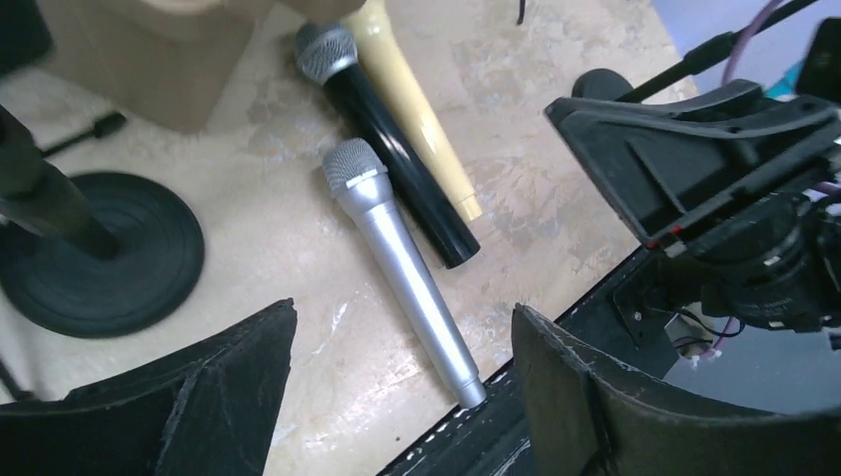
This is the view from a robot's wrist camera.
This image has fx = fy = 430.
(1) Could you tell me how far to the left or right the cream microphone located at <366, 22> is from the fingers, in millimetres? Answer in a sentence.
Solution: Seen from the wrist camera, the cream microphone located at <366, 22> is offset from the fingertips by 42 millimetres left.
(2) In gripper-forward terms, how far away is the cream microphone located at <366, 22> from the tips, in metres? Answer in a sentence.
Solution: Measured along the approach axis, the fingertips are short of the cream microphone located at <366, 22> by 0.292 metres.
